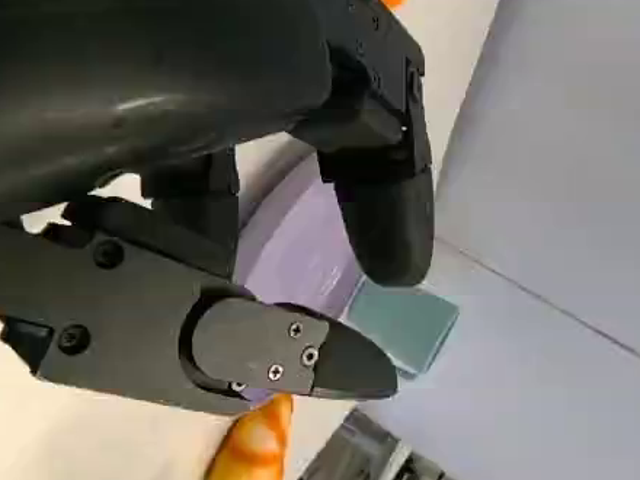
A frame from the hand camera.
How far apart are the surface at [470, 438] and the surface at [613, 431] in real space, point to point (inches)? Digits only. 8.5
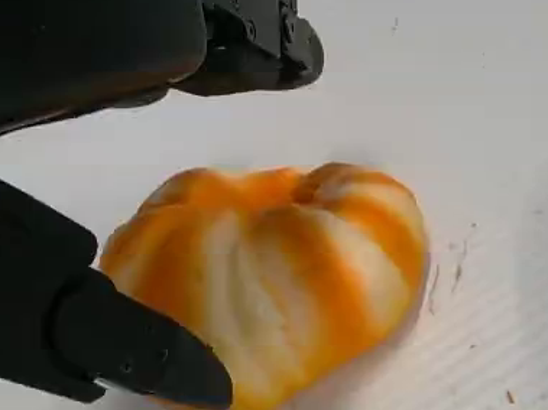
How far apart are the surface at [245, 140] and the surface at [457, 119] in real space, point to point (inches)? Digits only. 3.8
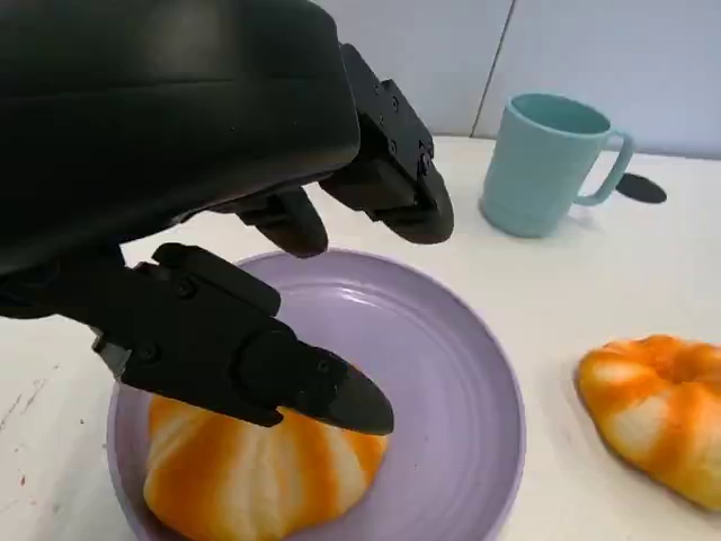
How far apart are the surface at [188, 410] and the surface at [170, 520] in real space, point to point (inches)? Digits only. 1.6
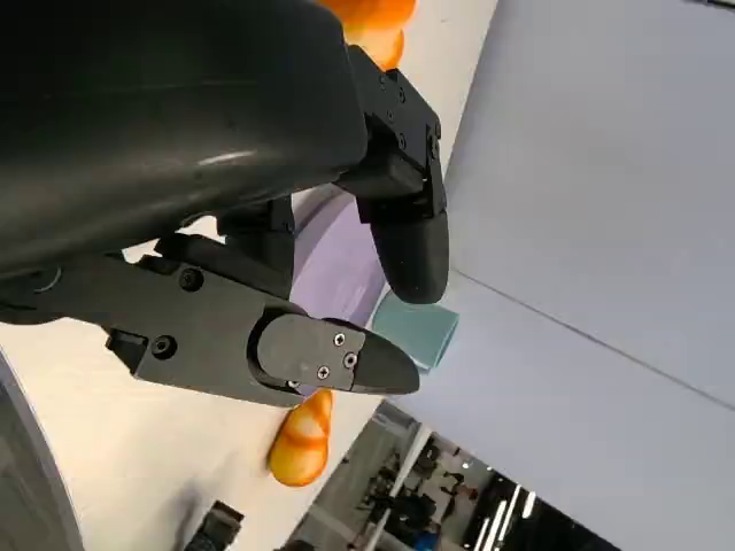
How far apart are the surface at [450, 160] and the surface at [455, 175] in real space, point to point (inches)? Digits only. 0.9
